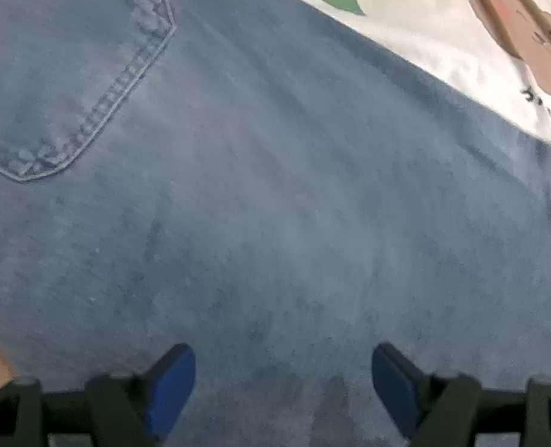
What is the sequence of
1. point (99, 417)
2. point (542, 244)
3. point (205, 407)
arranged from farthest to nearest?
point (542, 244)
point (205, 407)
point (99, 417)

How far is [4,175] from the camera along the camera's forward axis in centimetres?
17.5

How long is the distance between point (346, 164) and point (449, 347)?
10.3cm

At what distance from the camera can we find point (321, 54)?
243 mm

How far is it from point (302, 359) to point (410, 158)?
12.1 centimetres

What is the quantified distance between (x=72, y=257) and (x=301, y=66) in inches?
6.15

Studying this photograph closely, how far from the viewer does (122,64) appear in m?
0.210

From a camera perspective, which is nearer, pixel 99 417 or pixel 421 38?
pixel 99 417

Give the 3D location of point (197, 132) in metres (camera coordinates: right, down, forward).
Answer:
(-0.037, -0.044, 0.204)

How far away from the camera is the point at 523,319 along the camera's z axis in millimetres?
208

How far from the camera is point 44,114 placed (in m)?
0.189

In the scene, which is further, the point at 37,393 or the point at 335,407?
the point at 335,407

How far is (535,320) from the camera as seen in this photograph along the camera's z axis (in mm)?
210

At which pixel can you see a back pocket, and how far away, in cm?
(34,65), 19.9 cm

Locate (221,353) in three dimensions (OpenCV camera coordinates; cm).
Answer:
(-2.2, 5.3, 17.1)

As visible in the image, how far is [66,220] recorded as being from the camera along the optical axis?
0.175 meters

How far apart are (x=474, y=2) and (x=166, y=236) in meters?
0.316

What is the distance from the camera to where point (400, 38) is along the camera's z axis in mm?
269
